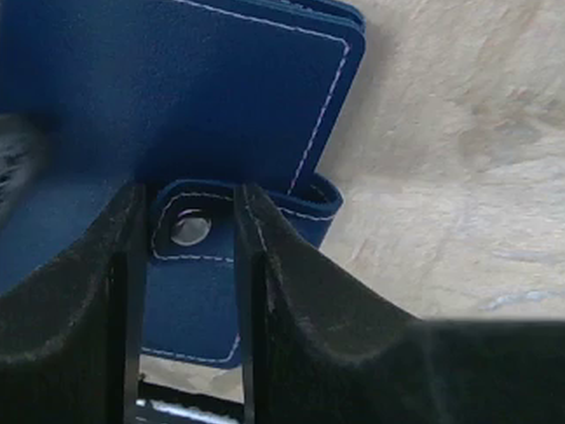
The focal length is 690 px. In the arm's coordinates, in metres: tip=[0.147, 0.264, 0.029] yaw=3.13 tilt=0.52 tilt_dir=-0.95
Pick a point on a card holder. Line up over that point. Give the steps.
Card holder: pixel (175, 72)
Going straight down, the gripper lands at: (193, 196)
Offset right in the image ~ -0.004 m
Offset up in the image ~ 0.029 m
Image right, in the arm's axes = (cos(yaw), sin(yaw)) = (cos(3.13), sin(3.13)) = (-1.000, 0.012)
Image up, in the arm's axes = (-sin(yaw), cos(yaw)) = (-0.012, -1.000)
Move = offset right * image right + offset up * image up = -0.004 * (-1.000, 0.012) + 0.029 * (-0.012, -1.000) = (0.004, -0.029) m
Goal = tip + move = (0.147, 0.264) + (0.004, -0.029) = (0.151, 0.235) m
Length of the move = sqrt(0.004**2 + (-0.029)**2) = 0.029 m
Lined up to begin with (within 0.02 m)? 0.029 >= 0.02, so no
